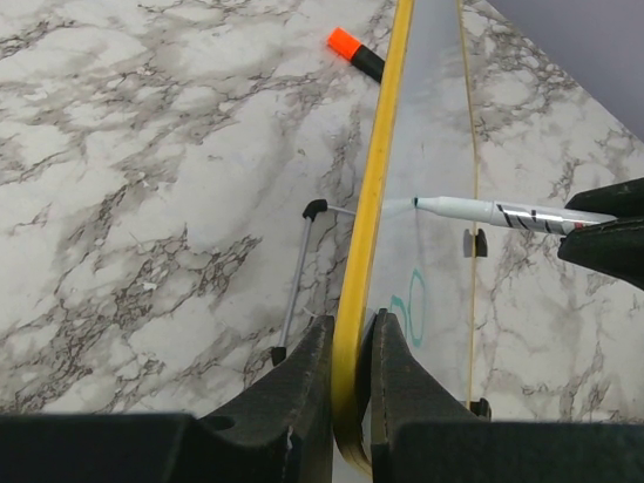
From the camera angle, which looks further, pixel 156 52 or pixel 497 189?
pixel 497 189

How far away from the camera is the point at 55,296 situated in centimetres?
34.7

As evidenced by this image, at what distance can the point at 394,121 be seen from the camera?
0.170 meters

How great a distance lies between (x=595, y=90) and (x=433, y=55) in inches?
24.18

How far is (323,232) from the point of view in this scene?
437 millimetres

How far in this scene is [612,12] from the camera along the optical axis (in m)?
0.661

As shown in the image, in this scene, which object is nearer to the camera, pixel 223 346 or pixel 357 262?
pixel 357 262

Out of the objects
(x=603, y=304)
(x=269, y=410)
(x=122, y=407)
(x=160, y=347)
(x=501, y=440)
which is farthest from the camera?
(x=603, y=304)

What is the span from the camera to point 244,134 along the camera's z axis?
464mm

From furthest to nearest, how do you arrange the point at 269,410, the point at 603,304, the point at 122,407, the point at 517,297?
the point at 603,304, the point at 517,297, the point at 122,407, the point at 269,410

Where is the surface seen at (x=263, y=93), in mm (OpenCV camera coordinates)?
(-54, -140, 497)

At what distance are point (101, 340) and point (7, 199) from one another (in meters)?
0.120

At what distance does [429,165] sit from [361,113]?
0.306 m

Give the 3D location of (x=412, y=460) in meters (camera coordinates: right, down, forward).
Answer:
(0.007, 0.017, 0.038)

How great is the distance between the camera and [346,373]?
0.120 metres

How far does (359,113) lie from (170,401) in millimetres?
332

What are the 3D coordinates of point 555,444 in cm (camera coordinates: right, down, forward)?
(1.6, 1.4, 3.2)

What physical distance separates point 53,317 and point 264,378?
0.953ft

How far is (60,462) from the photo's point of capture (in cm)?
3.4

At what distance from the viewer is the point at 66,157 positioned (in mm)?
400

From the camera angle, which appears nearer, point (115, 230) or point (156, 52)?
point (115, 230)

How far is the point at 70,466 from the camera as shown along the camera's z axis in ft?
0.112

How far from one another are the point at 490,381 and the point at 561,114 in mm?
416
